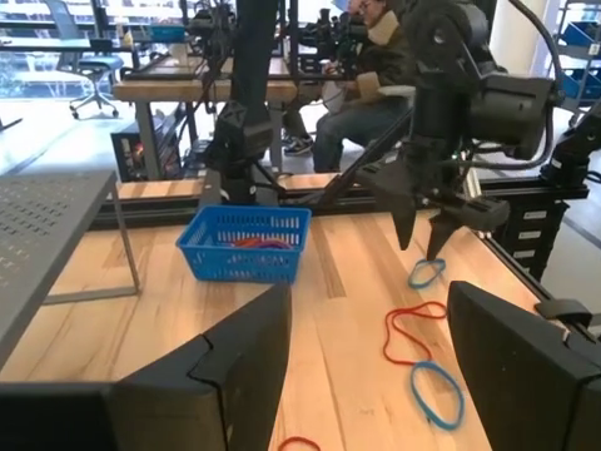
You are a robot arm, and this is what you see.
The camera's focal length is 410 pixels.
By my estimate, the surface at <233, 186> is 0.64 m from the camera.
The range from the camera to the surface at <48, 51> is 3.57 m.
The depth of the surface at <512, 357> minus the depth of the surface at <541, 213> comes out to -0.64 m.
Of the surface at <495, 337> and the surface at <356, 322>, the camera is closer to the surface at <495, 337>.
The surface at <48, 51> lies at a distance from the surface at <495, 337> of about 4.34 m.
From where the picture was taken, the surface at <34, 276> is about 0.27 m away.
